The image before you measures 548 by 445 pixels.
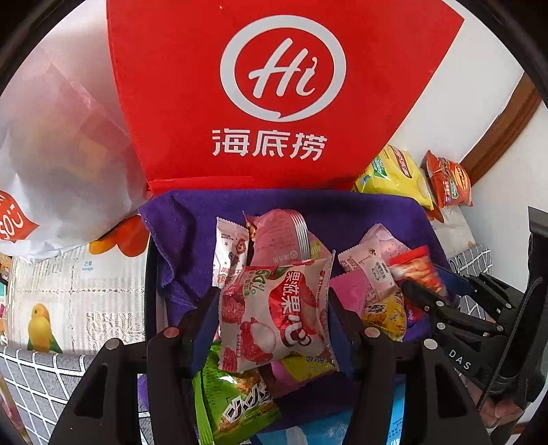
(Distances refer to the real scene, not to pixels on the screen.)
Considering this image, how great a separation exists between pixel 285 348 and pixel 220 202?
0.147m

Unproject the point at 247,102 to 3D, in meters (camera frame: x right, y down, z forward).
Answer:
(-0.015, -0.093, 0.123)

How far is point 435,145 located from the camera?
319mm

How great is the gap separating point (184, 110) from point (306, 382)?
0.663 ft

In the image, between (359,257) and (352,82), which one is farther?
(359,257)

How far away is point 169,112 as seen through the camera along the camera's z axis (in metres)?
0.115

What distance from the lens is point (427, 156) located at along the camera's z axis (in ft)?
1.103

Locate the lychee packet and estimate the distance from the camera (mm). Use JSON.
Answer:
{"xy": [277, 311], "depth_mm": 98}

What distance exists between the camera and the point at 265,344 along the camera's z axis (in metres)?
0.093

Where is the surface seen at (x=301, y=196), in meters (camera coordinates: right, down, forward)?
(0.032, -0.043, 0.212)

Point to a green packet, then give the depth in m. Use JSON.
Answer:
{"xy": [240, 404], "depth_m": 0.089}

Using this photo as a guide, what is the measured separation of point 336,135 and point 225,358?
181 mm

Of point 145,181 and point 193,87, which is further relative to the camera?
point 145,181

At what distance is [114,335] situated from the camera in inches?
5.53

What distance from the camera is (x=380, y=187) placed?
9.55 inches

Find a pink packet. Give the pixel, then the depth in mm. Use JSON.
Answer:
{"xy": [280, 232], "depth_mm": 155}

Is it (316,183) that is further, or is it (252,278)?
(316,183)

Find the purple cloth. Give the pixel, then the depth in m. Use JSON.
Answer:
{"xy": [360, 212], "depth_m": 0.237}

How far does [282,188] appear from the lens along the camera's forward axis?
209 mm

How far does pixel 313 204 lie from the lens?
221mm

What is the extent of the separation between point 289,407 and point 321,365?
2.37 inches
